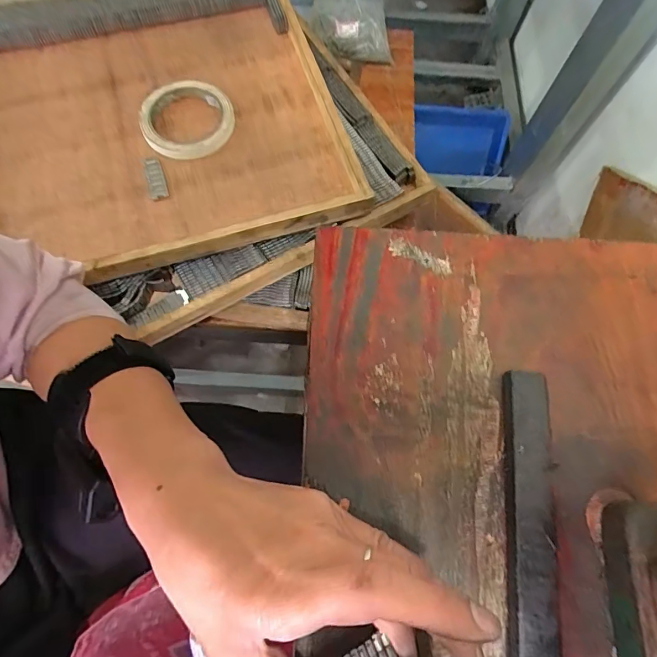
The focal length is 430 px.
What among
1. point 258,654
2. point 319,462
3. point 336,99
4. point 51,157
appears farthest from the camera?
point 336,99

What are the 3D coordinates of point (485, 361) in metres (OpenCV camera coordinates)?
(0.092, 0.019, 0.252)

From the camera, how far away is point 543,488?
0.22 meters

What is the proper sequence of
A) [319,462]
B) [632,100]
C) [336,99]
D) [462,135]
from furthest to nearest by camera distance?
[462,135]
[632,100]
[336,99]
[319,462]

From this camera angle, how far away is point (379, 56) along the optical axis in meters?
0.63

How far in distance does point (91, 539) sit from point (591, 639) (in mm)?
391

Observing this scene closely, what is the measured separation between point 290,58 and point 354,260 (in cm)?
42.3

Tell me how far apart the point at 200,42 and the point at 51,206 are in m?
0.28

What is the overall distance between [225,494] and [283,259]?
0.980 feet

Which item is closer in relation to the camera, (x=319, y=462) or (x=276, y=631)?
(x=276, y=631)

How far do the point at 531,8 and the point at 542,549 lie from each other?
1.30 meters

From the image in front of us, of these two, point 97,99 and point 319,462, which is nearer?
point 319,462

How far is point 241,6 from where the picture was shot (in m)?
0.55

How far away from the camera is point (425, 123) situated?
1.06 metres

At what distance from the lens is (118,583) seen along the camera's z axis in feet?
1.31

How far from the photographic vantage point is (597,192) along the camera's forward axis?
762mm

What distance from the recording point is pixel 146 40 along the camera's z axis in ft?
1.70

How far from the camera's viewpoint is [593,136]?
82.0cm

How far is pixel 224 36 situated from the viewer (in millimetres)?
531

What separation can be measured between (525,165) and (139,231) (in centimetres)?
86.5

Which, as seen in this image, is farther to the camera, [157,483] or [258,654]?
[157,483]

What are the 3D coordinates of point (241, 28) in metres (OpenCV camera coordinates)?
(-0.106, -0.366, 0.525)

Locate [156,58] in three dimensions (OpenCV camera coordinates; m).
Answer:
(-0.203, -0.318, 0.506)
